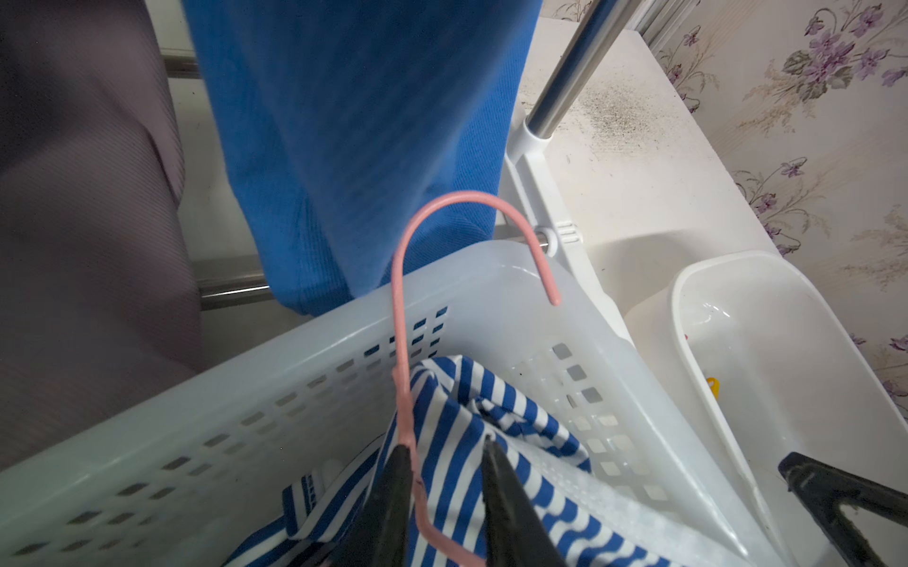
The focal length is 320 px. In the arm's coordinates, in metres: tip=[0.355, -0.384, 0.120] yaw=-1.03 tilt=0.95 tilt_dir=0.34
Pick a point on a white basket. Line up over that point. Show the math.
White basket: pixel (156, 489)
Where the gripper would land: (438, 458)
Error right in the image ≈ -0.085 m
Error up in the image ≈ -0.007 m
Image right, in the arm's axes = (cos(yaw), sin(yaw)) = (cos(-1.03), sin(-1.03)) = (0.515, -0.857)
Image up, in the arm's axes = (-sin(yaw), cos(yaw)) = (0.857, 0.515)
Move = error right × image right + error up × image up = -0.085 × (0.515, -0.857) + (-0.007) × (0.857, 0.515) = (-0.050, 0.069) m
New position = tip + move = (0.355, -0.384) + (-0.050, 0.069) = (0.305, -0.315) m
Length of the move = √((-0.050)² + 0.069²) = 0.085 m
Already lined up (within 0.02 m)? 0.085 ≥ 0.02, so no
